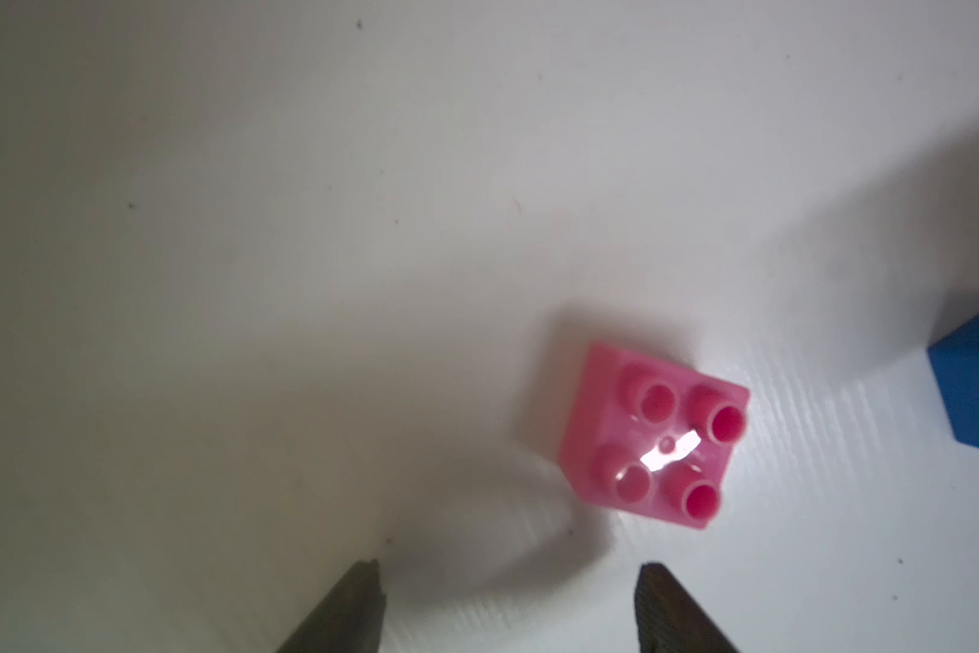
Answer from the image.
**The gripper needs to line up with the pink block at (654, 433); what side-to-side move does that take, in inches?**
1.2 inches to the right

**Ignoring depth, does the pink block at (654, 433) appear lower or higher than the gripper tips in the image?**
higher

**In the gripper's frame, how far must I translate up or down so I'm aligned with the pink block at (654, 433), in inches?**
1.4 inches up

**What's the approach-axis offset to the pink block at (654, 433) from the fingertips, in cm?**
0.8 centimetres

